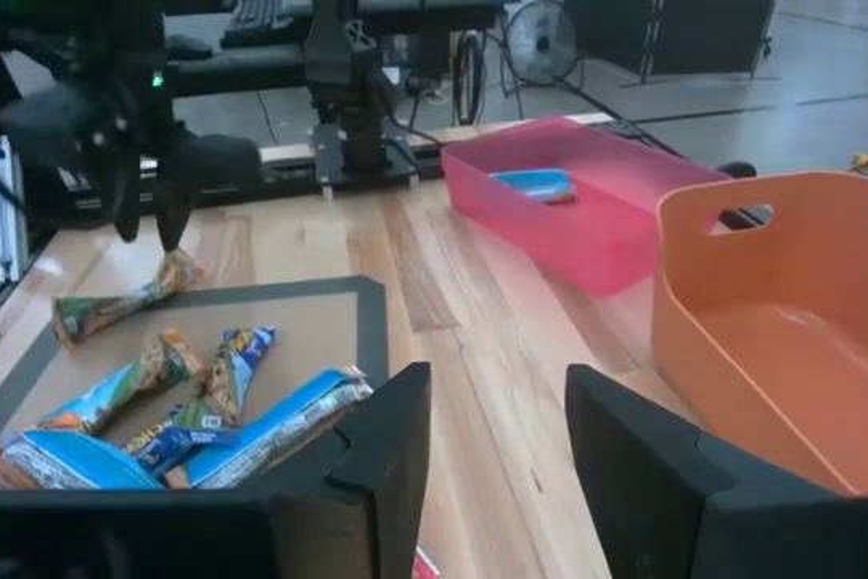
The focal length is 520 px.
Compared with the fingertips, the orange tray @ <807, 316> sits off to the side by 27.8 centimetres to the right.
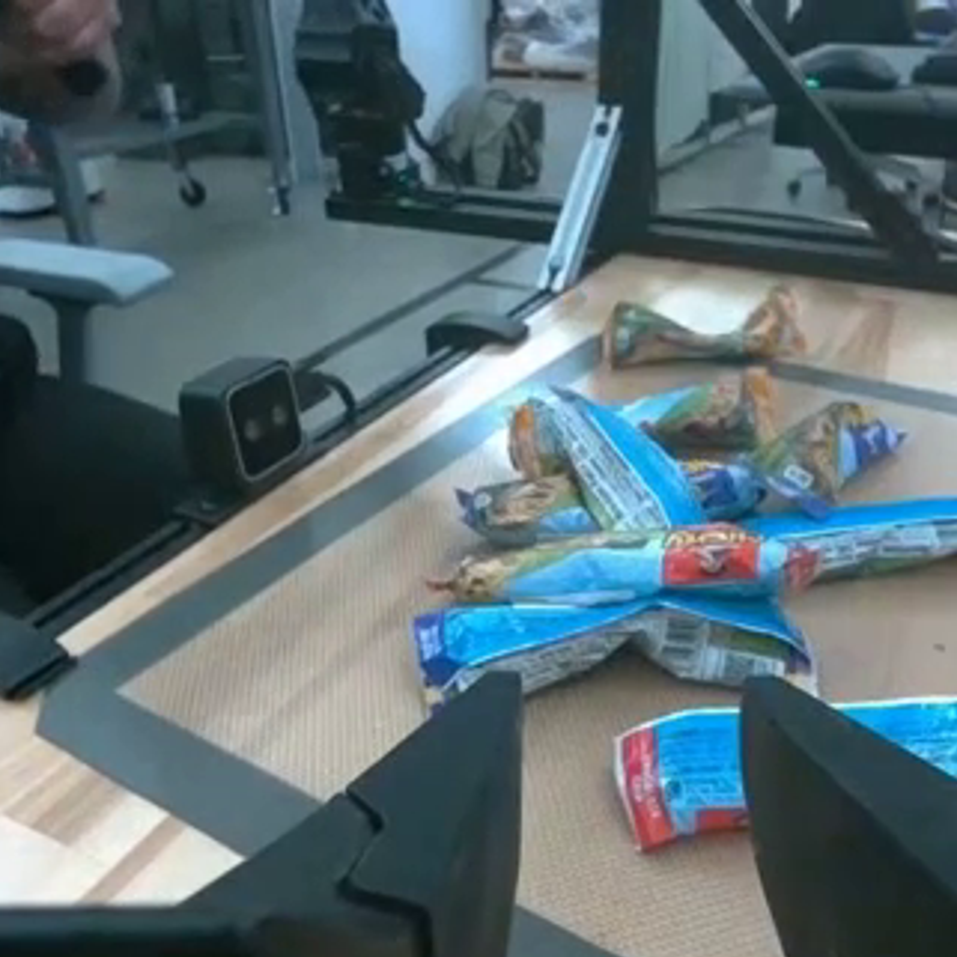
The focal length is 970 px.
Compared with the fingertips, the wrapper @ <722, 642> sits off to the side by 4.6 centimetres to the right.
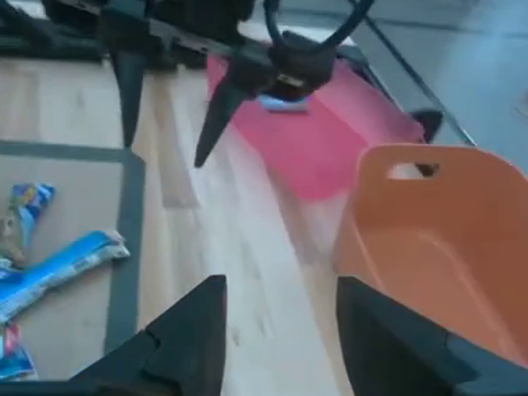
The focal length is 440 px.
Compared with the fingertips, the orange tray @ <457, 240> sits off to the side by 23.2 centimetres to the right.
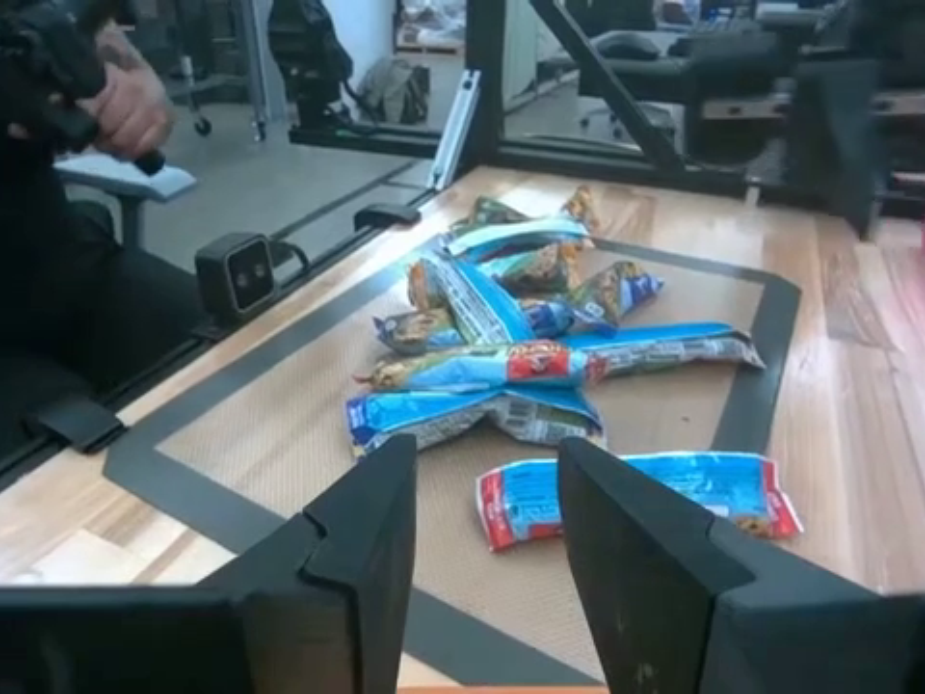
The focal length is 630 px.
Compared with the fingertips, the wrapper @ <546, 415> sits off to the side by 4.6 centimetres to the right.
